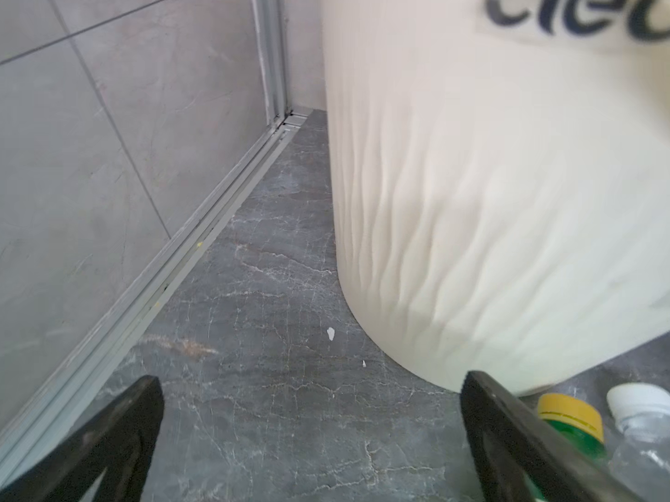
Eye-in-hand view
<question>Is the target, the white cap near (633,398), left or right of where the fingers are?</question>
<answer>right</answer>
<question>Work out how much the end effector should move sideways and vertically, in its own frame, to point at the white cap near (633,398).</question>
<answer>20.5 centimetres to the right, then 9.5 centimetres down</answer>
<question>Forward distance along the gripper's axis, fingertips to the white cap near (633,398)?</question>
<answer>6.4 centimetres</answer>
